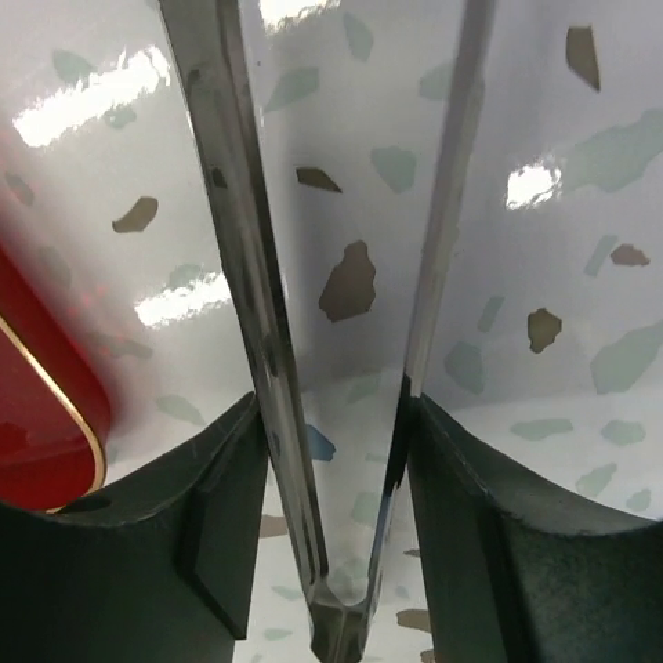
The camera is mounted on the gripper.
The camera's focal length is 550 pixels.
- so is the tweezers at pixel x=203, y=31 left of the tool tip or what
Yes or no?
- Yes
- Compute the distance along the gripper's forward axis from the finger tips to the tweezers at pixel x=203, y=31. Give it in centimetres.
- 3 cm
